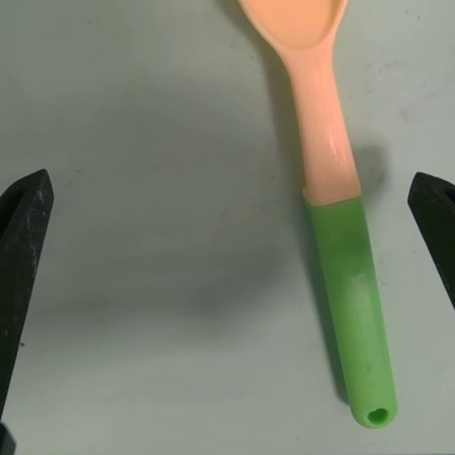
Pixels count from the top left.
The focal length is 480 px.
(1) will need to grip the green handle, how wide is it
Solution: 0.6 inches.
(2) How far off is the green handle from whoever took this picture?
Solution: 5.2 inches.
